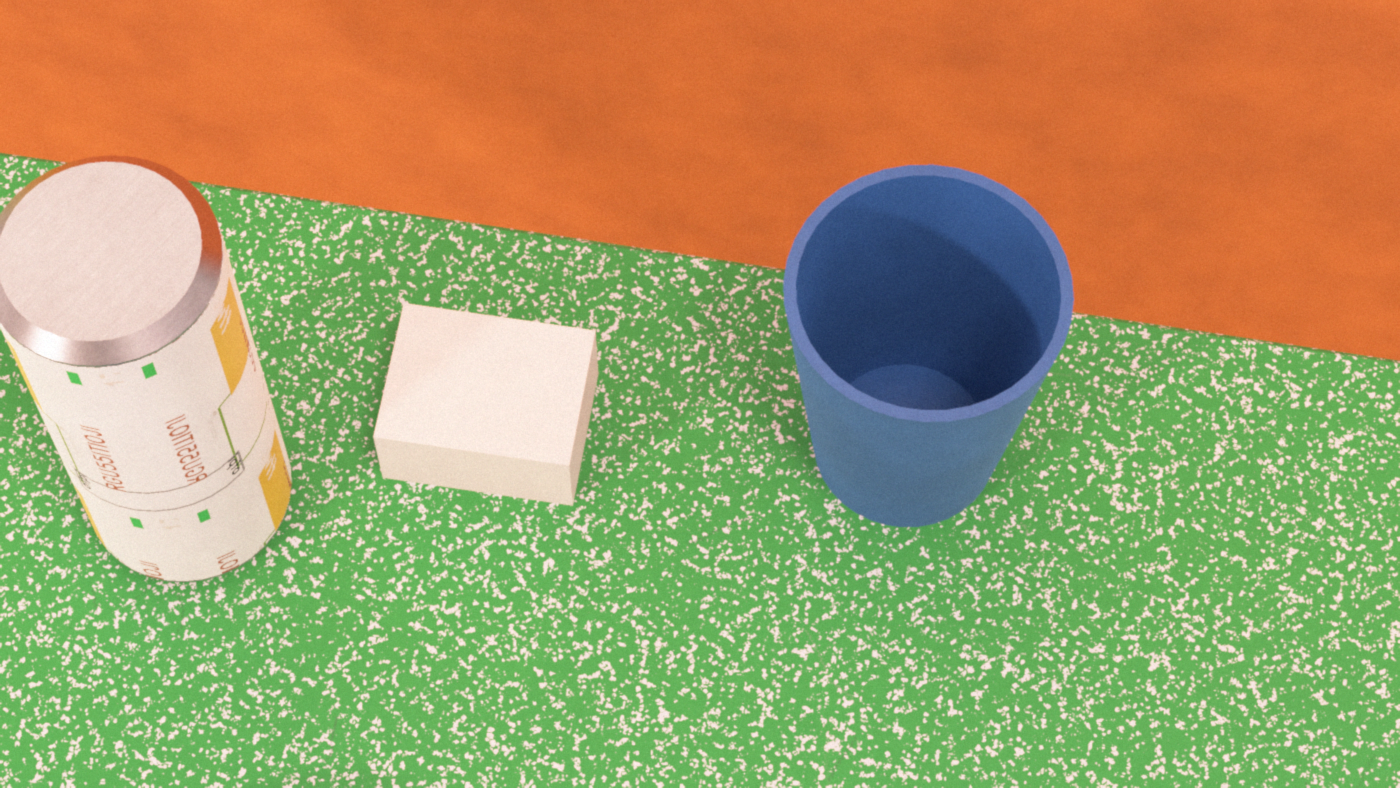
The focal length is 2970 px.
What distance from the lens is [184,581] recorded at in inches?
29.98

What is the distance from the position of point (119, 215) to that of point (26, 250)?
22 millimetres

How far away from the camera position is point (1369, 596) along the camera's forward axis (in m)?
0.765

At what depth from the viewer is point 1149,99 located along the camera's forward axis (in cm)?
108.2

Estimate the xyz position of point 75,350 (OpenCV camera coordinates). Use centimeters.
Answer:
(-13.6, -0.9, 64.7)

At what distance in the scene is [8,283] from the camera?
65.3 cm

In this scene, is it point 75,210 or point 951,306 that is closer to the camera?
point 75,210

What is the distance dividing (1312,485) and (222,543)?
283 millimetres

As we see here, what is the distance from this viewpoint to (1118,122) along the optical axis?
1100 millimetres

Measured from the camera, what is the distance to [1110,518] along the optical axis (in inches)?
30.50

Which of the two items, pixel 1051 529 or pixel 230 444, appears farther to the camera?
pixel 1051 529

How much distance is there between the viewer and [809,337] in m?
0.737

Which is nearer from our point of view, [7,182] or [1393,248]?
[7,182]

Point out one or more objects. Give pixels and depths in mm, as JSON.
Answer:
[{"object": "cup", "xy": [922, 335], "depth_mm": 777}, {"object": "can", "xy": [143, 365], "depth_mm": 653}]

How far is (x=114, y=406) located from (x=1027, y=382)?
21.0 cm

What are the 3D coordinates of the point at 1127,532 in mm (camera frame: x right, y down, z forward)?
(111, 36, 773)

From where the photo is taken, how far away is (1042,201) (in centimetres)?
116.0

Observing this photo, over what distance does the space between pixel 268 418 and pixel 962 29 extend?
409mm
